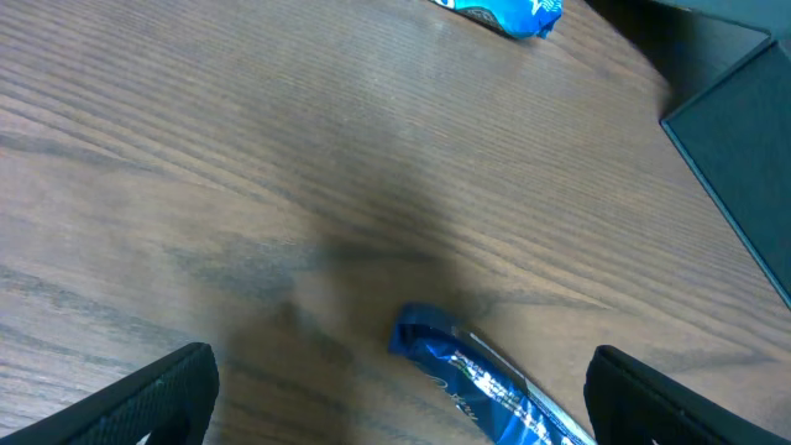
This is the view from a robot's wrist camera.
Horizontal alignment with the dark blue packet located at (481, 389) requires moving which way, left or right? right
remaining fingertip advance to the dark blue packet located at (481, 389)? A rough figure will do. 0.05 m
